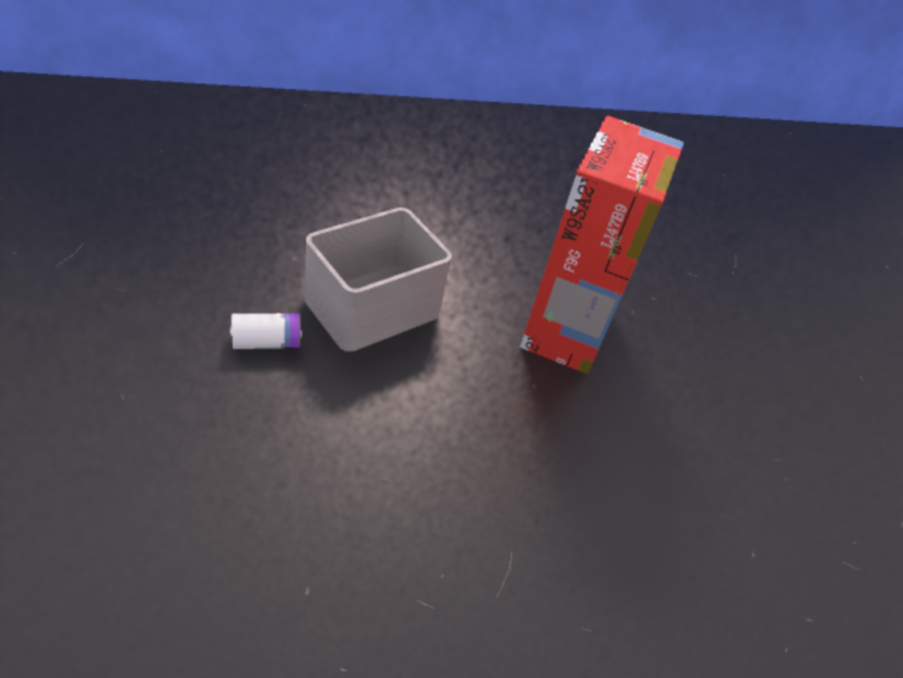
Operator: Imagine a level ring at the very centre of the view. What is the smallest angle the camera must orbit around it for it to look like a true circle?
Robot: around 45 degrees
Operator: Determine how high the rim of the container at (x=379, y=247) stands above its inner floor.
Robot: around 6cm
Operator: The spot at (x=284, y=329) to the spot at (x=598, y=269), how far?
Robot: around 24cm
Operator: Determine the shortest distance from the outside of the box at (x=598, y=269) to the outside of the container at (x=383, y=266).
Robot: around 7cm
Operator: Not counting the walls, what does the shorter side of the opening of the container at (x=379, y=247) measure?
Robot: around 7cm
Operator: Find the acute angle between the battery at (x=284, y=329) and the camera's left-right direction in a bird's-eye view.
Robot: around 10 degrees
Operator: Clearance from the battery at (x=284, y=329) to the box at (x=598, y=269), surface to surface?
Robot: around 18cm
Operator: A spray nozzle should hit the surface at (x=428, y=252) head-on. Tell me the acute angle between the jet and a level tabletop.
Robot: around 0 degrees
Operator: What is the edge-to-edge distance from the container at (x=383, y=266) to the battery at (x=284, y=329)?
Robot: around 2cm
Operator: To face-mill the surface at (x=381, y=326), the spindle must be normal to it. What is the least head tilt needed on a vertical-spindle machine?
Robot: around 90 degrees
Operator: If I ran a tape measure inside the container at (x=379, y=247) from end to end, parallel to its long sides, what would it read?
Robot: around 9cm
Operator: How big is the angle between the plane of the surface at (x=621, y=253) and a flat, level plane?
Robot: around 90 degrees
